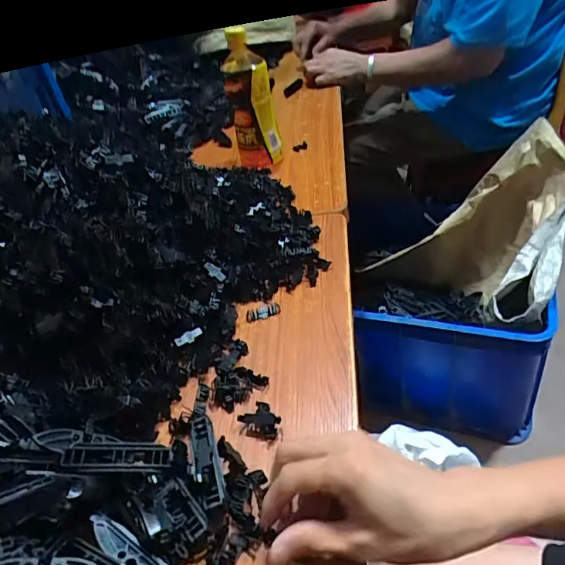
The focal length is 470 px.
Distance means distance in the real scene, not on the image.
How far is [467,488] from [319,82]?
3.051 feet

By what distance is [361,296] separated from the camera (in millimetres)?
1209

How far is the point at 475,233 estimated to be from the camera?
105.4 cm

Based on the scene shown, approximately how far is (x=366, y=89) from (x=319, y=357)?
2.541ft

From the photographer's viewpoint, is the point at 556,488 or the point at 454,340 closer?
the point at 556,488

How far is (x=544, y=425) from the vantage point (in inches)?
39.66

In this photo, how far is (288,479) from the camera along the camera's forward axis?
27.2 centimetres

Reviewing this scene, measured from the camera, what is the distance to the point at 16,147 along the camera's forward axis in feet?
1.423

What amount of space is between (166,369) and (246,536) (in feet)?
0.542

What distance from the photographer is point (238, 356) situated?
43.1 centimetres

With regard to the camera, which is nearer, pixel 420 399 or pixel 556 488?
pixel 556 488

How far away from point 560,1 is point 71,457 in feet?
3.221

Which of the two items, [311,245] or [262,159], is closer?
[311,245]

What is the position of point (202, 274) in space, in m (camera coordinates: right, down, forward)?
(-0.080, -0.008, 0.471)

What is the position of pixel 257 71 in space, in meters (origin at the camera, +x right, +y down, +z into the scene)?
(-0.035, -0.295, 0.654)

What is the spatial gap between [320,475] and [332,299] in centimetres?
23.0

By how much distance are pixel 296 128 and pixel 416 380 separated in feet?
1.805

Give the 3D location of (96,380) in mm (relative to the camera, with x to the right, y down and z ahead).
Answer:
(-153, 81, 385)

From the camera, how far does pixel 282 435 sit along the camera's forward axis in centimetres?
36.4

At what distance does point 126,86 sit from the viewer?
88.5cm

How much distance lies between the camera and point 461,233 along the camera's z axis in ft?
3.431

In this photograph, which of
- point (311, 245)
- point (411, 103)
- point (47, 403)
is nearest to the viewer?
point (47, 403)

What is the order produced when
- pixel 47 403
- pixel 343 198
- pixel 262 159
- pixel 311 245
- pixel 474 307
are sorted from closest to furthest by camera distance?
pixel 47 403
pixel 311 245
pixel 343 198
pixel 262 159
pixel 474 307
